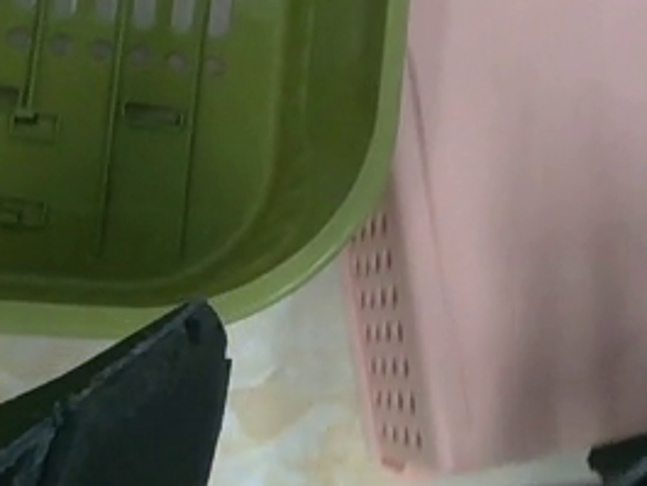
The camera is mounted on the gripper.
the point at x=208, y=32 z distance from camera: 42.7 centimeters
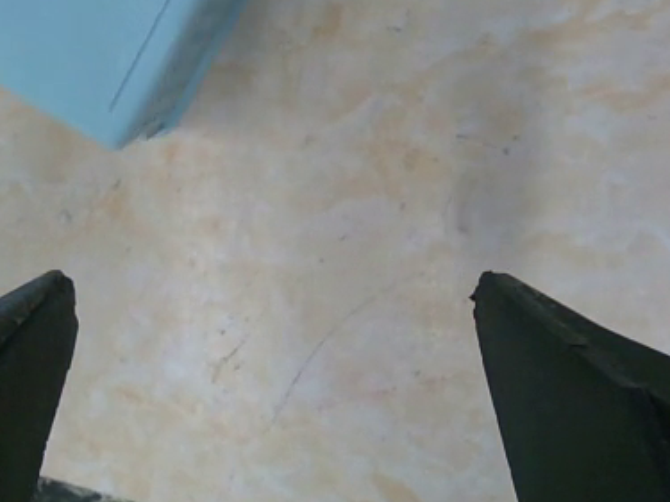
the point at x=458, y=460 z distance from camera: 34.9 centimeters
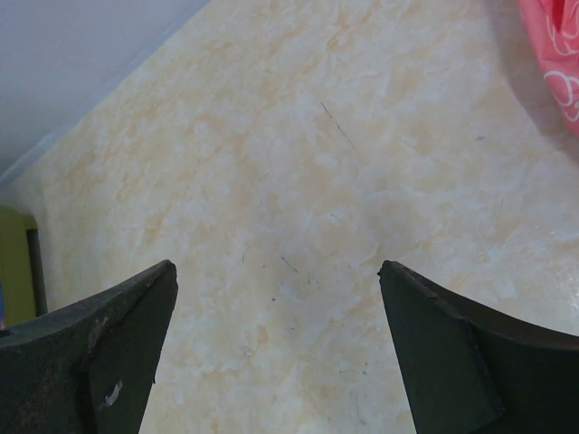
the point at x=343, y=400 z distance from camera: 31.1 centimeters
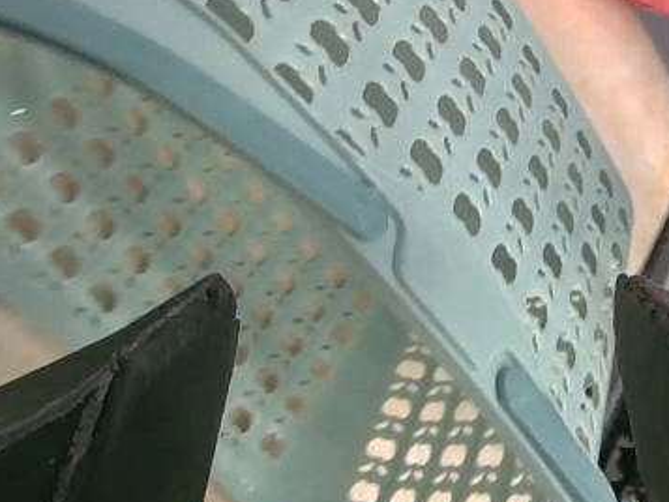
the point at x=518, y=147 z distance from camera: 23.6 centimeters
